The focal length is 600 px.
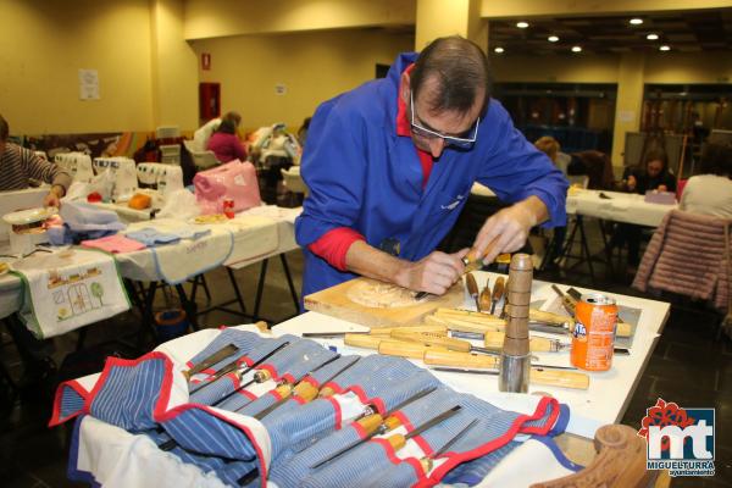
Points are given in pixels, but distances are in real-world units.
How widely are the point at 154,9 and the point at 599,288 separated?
7.06 meters

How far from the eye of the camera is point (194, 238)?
319 centimetres

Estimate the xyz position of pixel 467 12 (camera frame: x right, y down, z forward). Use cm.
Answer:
(107, -244, 629)

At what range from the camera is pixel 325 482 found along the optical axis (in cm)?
84

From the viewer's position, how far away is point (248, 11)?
334 inches

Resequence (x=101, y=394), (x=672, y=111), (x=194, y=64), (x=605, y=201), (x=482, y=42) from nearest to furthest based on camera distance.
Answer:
1. (x=101, y=394)
2. (x=605, y=201)
3. (x=482, y=42)
4. (x=194, y=64)
5. (x=672, y=111)

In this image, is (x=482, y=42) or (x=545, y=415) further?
(x=482, y=42)

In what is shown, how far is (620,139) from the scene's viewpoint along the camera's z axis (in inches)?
533

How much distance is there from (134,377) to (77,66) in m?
7.85

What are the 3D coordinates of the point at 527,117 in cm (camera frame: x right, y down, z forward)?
(432, -338, 1594)

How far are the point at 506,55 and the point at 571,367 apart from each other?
15205 millimetres

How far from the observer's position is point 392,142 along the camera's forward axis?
1.73m

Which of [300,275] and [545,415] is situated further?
[300,275]

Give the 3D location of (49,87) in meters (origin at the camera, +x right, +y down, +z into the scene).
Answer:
(-3.95, -1.96, 7.43)

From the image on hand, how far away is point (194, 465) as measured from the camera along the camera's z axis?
92 cm

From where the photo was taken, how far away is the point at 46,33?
24.0 ft

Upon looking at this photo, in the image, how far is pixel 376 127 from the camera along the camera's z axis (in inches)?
67.9

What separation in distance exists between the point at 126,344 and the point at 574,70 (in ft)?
45.4

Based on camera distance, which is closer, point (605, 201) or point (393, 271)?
point (393, 271)

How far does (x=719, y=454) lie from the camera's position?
279cm

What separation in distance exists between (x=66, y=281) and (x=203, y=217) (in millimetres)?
1129

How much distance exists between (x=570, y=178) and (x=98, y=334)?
498cm

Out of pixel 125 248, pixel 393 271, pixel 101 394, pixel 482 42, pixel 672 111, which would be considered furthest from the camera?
pixel 672 111
